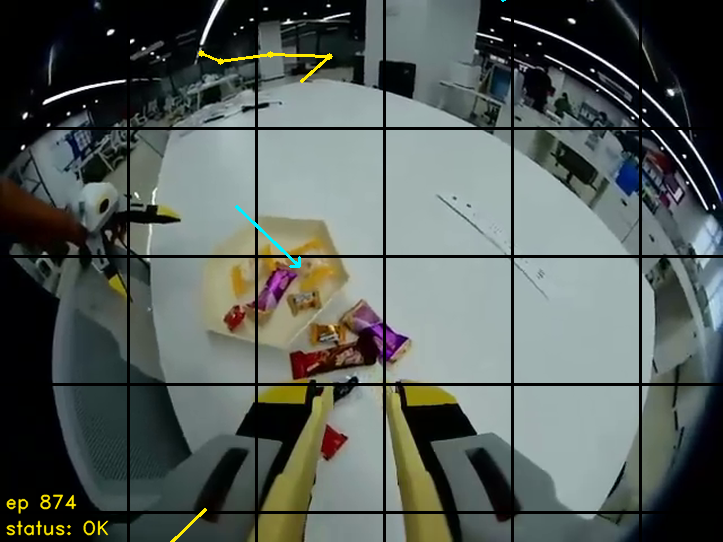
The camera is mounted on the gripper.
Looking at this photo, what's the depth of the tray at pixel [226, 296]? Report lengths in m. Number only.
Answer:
0.305
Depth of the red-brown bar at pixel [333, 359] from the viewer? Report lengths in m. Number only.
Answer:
0.257
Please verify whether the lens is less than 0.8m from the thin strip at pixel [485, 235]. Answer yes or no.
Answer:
Yes
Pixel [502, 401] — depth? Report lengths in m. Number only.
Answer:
0.233
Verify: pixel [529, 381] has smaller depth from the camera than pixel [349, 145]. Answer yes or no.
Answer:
Yes
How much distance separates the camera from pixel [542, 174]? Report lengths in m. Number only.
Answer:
0.598
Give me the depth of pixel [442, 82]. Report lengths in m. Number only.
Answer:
1.793
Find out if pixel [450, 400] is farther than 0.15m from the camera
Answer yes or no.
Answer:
No
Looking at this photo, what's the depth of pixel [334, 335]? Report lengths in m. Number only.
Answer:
0.276
